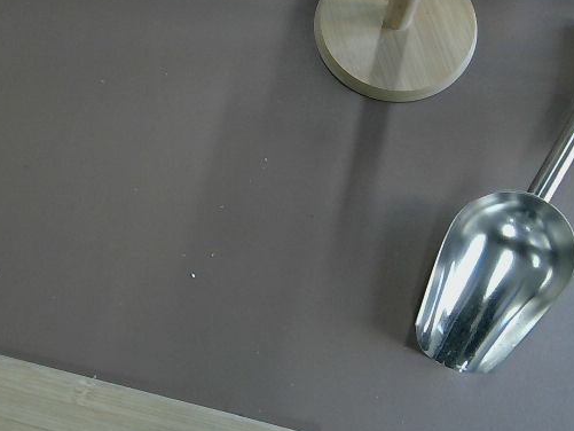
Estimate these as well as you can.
- What's the depth to the spot at pixel (292, 379)?
[A] 4.5 inches [B] 8.6 inches [C] 2.3 inches [D] 16.6 inches
- D
- What distance separates the spot at pixel (254, 257) from the camera?
[A] 4.0 inches [B] 17.6 inches [C] 1.9 inches [D] 8.4 inches
- B
- how far away is the spot at pixel (215, 150) from the camera in this shot
[A] 30.9 inches [B] 18.5 inches
- B
- What's the 3D distance the spot at pixel (292, 379) to the spot at pixel (253, 179)?
[A] 1.9 inches [B] 3.6 inches [C] 12.8 inches [D] 6.8 inches
- D
- Can you tell how far the spot at pixel (253, 179) is from the camera?
[A] 18.3 inches [B] 9.3 inches
- A
